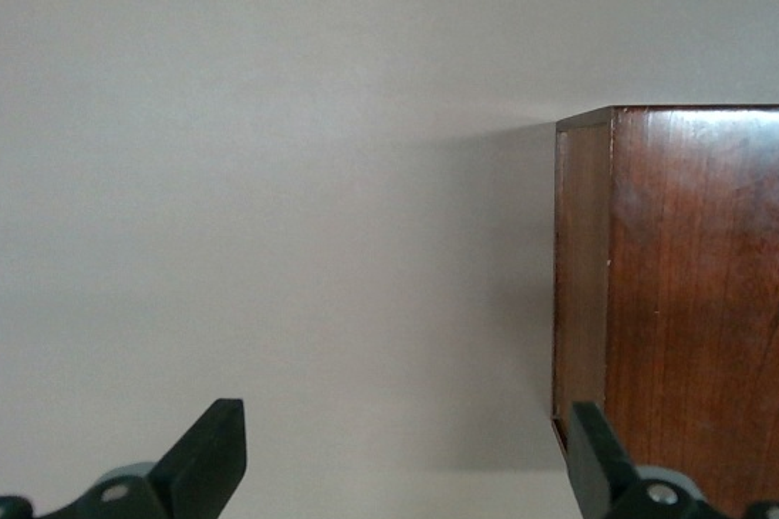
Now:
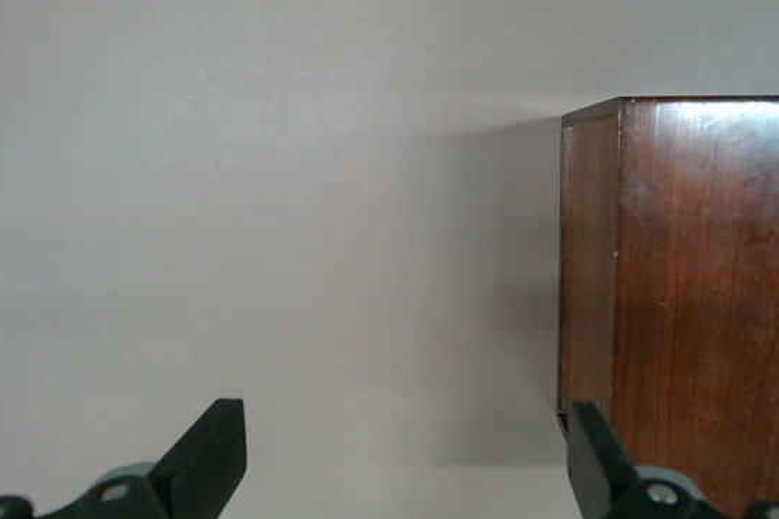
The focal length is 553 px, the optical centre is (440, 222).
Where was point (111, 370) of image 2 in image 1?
[106, 375]
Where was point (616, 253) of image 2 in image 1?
[609, 262]
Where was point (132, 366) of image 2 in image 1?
[127, 371]
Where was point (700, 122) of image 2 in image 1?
[692, 131]
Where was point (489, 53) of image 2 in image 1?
[484, 59]
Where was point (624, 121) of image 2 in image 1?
[617, 130]
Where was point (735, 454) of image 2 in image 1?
[728, 462]
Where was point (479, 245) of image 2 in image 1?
[474, 250]
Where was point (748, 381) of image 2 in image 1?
[740, 389]
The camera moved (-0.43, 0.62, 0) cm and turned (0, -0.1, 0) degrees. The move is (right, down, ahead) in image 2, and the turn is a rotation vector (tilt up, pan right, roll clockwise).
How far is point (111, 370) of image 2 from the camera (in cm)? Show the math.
Match in image 1: (106, 375)
Lens distortion: small
With the camera's turn undone = (106, 375) rotated by (0, 0.1, 0) degrees = (107, 375)
Parallax in y = 375 - 370 = 5 px, too small to triangulate
Depth by eye: about 64.3 cm
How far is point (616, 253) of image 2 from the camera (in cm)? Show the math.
Match in image 1: (609, 262)
Lens distortion: small
With the camera's turn undone = (609, 262) rotated by (0, 0.1, 0) degrees = (610, 262)
Parallax in y = 262 - 253 = 9 px, too small to triangulate
Depth by eye: about 40.3 cm
